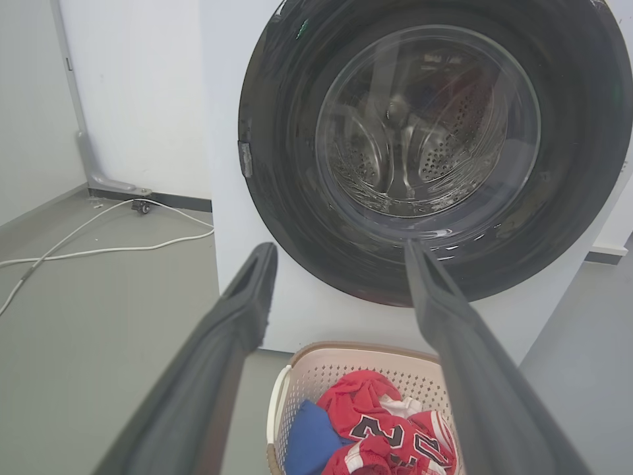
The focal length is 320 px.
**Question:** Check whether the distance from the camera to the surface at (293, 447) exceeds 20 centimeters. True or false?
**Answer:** True.

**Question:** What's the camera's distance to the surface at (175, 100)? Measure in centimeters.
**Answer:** Around 104.4 centimeters.

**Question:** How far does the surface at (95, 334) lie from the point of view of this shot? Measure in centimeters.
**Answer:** Around 75.4 centimeters.

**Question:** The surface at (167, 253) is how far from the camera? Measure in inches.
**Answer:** Around 40.0 inches.

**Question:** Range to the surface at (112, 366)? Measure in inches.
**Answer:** Around 27.0 inches.

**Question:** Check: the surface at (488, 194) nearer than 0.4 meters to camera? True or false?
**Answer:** False.

